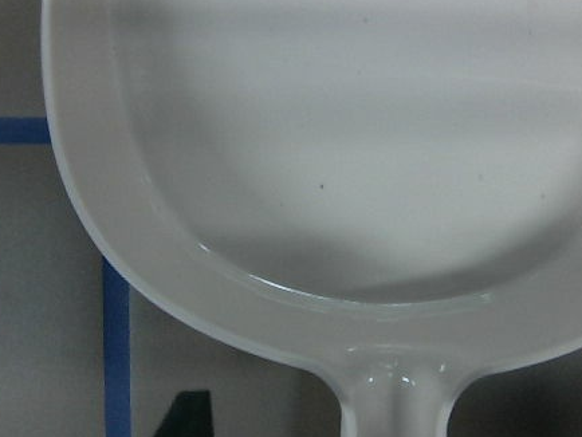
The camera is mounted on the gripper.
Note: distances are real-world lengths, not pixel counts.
Operator: Report the point-to-point distance between the spot at column 204, row 109 and the spot at column 201, row 123.
Robot: It comes to 0.2 inches.
Operator: What's the camera depth reading for the spot at column 161, row 346?
Robot: That's 9.6 inches.
Operator: Work out how far the spot at column 204, row 109 is from the camera's viewpoint.
Robot: The camera is 9.5 inches from the spot at column 204, row 109.
Operator: What's the depth of the spot at column 472, row 20 in this frame?
Robot: Approximately 9.4 inches.
